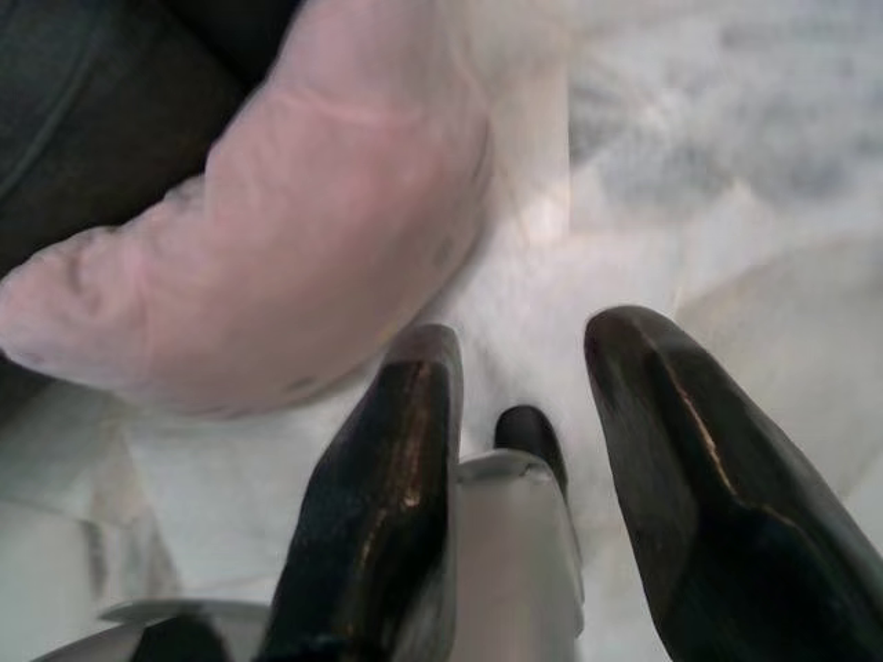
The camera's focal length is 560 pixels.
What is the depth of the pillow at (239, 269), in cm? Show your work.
Actual span ≈ 37.2 cm
Edge pixels: (109, 388), (459, 70)
Span in pixels = √((459 − 109)² + (388 − 70)²) = 473 px
Distance from the camera = focal length × actual span ÷ span in pixels = 560 × 37.2 ÷ 473 = 44.0 cm
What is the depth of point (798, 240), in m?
0.633
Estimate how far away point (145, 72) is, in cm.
34.5
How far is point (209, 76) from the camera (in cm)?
38.1
